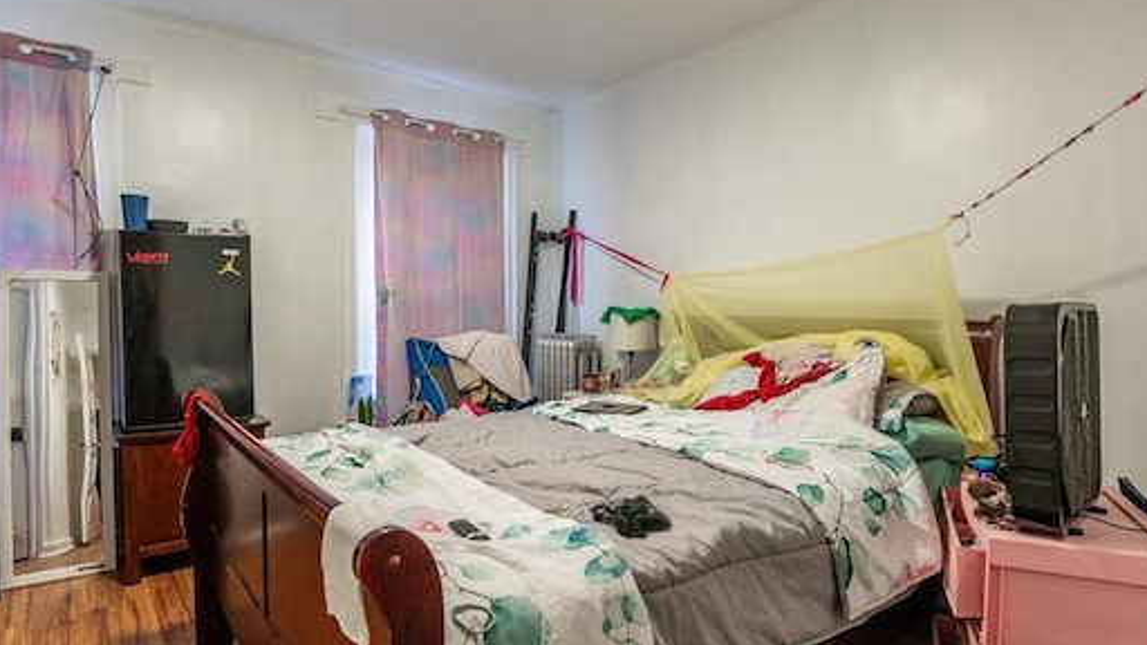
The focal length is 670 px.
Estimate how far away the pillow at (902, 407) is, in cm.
246.4
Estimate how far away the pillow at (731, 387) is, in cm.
289.0
